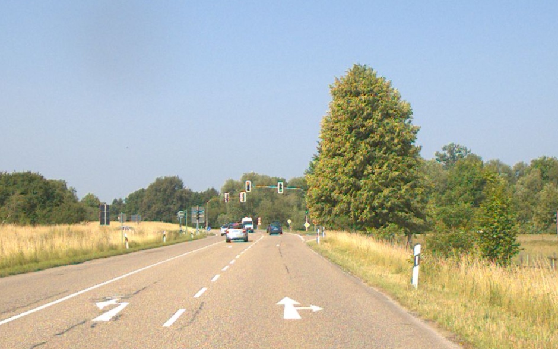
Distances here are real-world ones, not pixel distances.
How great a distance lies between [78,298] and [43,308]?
101 inches

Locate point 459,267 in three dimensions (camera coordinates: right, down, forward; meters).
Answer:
(4.89, 2.40, 25.91)

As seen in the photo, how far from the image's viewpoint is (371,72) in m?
79.7

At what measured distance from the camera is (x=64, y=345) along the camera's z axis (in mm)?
12045

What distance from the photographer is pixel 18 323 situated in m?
14.7

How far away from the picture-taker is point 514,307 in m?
17.8

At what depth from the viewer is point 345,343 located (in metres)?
12.1

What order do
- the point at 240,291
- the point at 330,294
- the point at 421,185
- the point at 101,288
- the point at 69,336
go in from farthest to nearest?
the point at 421,185
the point at 101,288
the point at 240,291
the point at 330,294
the point at 69,336

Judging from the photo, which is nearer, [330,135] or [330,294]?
[330,294]

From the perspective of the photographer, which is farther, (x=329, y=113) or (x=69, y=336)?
(x=329, y=113)

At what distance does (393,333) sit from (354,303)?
465cm

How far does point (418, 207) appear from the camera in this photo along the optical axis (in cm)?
7722

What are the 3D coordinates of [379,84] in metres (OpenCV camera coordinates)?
(8.18, -6.95, 78.50)

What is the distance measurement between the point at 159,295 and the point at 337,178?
5742 centimetres

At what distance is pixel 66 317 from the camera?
1571 centimetres

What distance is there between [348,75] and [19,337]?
68.1 metres

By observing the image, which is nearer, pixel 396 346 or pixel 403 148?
pixel 396 346

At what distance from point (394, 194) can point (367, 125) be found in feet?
18.8

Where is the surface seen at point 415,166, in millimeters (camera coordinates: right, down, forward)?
(11163, -619, 78110)

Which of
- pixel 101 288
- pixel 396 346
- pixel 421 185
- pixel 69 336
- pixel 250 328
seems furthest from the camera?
pixel 421 185

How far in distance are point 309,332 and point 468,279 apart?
9.67 metres

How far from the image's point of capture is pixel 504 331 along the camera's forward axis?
1246 centimetres

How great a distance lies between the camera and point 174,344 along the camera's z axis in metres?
12.0
